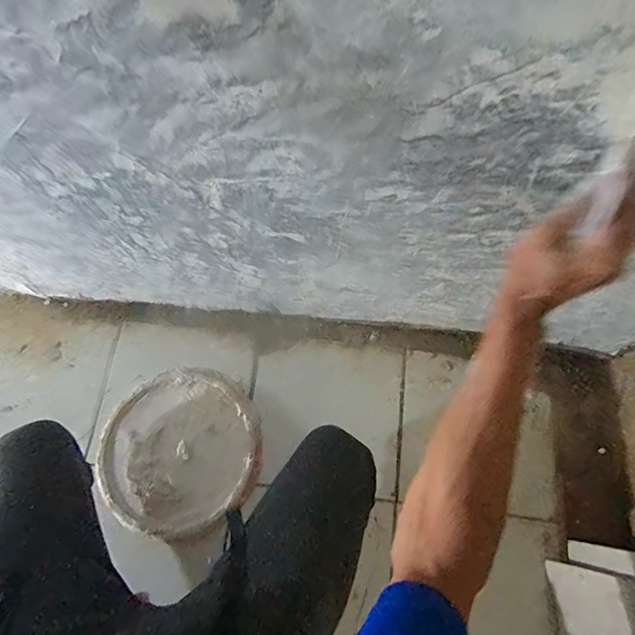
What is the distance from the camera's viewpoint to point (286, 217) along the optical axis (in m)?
0.574

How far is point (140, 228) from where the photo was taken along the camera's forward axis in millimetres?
641

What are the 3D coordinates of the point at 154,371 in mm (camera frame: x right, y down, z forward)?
(-340, 113, 898)

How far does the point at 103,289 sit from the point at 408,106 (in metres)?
0.726

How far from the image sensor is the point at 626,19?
1.002 ft

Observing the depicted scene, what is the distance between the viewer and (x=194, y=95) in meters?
0.399

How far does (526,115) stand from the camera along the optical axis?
388 mm

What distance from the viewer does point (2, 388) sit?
0.893 metres

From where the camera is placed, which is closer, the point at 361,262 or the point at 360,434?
the point at 361,262

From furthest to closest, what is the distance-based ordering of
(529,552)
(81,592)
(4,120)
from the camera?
1. (529,552)
2. (81,592)
3. (4,120)

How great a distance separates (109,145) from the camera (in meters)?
0.472

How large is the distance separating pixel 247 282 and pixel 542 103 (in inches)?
20.90

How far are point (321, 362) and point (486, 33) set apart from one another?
66.8 centimetres

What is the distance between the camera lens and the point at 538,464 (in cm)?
82.9

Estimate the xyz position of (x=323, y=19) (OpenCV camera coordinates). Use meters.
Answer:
(0.004, -0.222, 0.322)

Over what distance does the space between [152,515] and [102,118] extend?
67.9 centimetres

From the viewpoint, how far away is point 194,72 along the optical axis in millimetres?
377

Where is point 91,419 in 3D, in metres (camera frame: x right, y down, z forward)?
(-0.453, 0.205, 0.864)

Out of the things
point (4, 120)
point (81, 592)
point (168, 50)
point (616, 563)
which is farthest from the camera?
point (616, 563)

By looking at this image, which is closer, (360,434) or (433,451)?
(433,451)

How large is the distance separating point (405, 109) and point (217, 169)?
0.726ft

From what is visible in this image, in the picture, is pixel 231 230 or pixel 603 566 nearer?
pixel 231 230

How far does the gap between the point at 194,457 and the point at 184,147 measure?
23.17 inches
